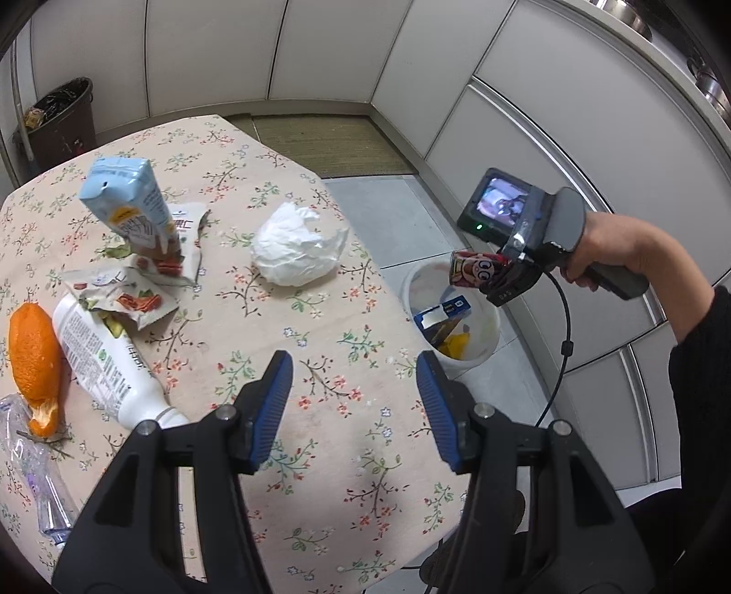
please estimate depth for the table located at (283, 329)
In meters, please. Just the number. 0.239
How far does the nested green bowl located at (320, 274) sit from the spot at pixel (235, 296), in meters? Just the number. No nested green bowl in this image
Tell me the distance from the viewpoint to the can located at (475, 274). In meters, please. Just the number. 0.363
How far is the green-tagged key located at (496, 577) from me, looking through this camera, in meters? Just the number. Not in view
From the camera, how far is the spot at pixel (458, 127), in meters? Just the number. 0.634
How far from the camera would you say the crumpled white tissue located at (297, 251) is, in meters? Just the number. 0.230
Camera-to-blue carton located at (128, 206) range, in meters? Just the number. 0.136
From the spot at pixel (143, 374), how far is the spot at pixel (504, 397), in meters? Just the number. 0.680
